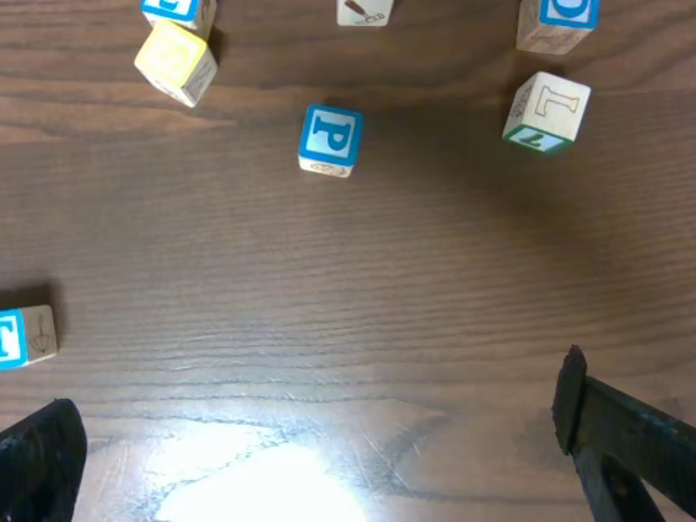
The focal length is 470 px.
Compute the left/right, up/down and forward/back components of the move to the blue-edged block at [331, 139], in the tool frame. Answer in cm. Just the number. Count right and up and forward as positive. 0.9, 2.5, 18.1
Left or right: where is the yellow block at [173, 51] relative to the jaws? left
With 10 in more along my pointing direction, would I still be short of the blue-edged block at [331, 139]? No.
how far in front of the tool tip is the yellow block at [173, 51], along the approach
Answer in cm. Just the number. 20.2
